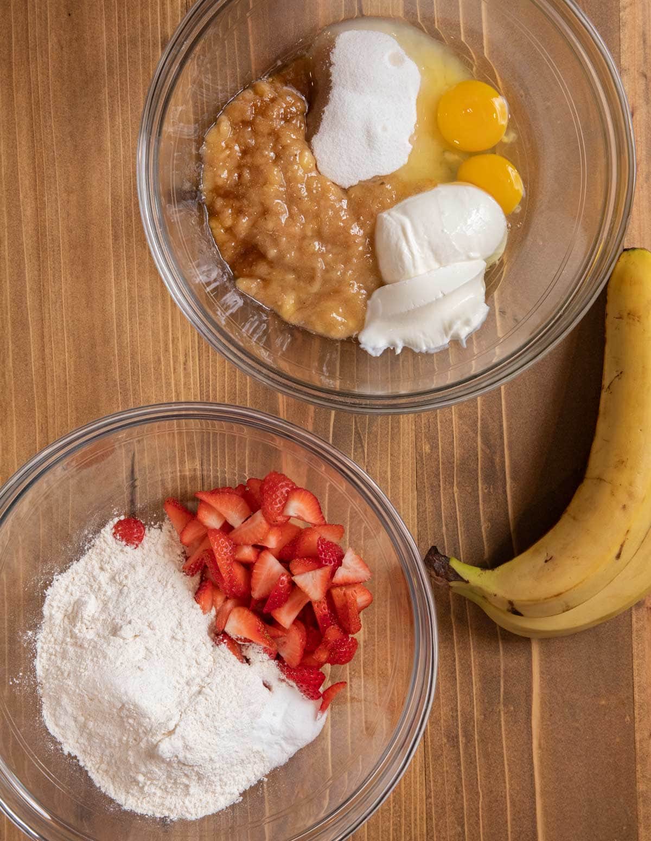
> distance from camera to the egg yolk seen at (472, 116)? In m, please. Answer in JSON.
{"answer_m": 0.473}
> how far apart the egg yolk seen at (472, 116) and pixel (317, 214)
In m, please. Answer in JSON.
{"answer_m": 0.095}
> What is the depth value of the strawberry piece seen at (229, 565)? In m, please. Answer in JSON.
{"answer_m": 0.457}
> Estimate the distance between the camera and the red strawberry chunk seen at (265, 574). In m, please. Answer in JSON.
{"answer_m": 0.464}
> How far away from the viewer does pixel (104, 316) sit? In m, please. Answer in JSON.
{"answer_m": 0.494}
